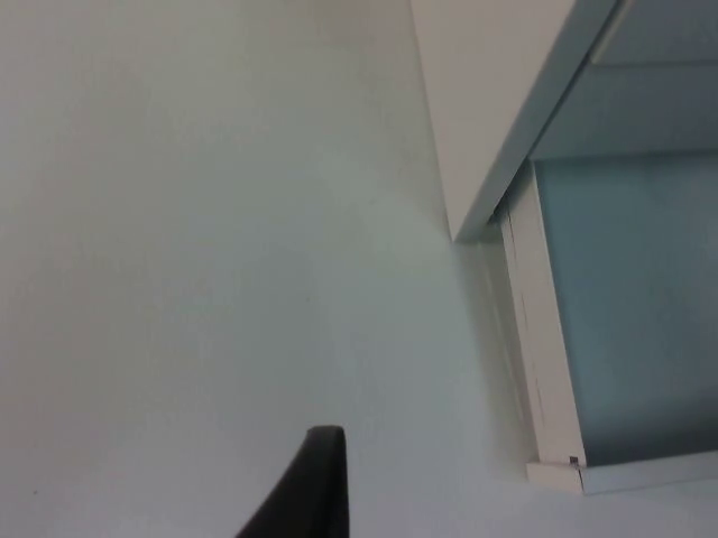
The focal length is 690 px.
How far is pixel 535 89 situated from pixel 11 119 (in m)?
0.338

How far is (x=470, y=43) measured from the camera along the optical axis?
35.8cm

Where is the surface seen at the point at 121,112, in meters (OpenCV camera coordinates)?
(-0.157, -0.110, 0.451)

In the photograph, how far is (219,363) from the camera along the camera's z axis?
395 mm

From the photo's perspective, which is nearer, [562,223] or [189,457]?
[189,457]

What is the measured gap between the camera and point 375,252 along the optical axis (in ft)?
1.402

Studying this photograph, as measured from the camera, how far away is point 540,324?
0.391m

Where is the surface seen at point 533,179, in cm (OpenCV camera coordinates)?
(8.8, -5.2, 35.6)

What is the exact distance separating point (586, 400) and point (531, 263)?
88 mm

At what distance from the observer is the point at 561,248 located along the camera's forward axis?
0.429 m

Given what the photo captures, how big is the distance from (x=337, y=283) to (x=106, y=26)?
24.5 cm

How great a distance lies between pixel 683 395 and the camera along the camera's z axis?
0.406m

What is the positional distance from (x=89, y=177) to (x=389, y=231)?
0.191 metres

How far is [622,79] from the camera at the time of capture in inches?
10.99

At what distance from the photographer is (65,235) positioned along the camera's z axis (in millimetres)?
417

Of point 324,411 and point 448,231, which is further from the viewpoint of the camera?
point 448,231

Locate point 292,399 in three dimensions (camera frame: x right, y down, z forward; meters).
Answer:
(-0.040, 0.067, 0.390)

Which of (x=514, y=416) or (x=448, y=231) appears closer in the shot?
(x=514, y=416)

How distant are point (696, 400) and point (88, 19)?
46.3cm

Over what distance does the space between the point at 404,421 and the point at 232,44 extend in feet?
0.926

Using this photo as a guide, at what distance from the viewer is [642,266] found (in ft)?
1.425
